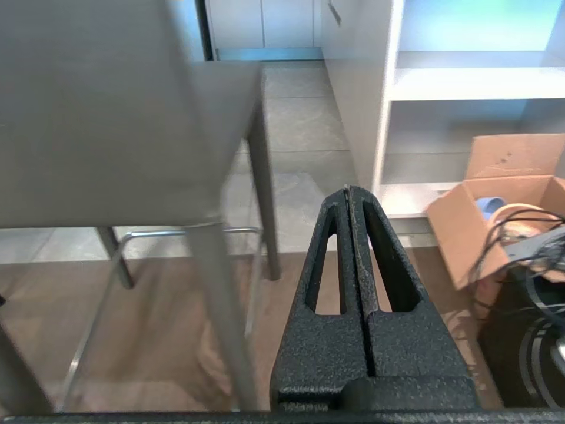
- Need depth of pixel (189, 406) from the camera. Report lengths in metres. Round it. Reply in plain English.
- Roughly 0.79 metres.
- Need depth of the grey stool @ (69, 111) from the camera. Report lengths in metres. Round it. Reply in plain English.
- Roughly 0.32 metres.
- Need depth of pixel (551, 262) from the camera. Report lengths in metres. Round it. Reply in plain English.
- Roughly 0.63 metres.
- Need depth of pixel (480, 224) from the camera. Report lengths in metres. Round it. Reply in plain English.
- Roughly 0.82 metres.
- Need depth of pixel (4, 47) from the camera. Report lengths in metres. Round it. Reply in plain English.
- Roughly 0.29 metres.
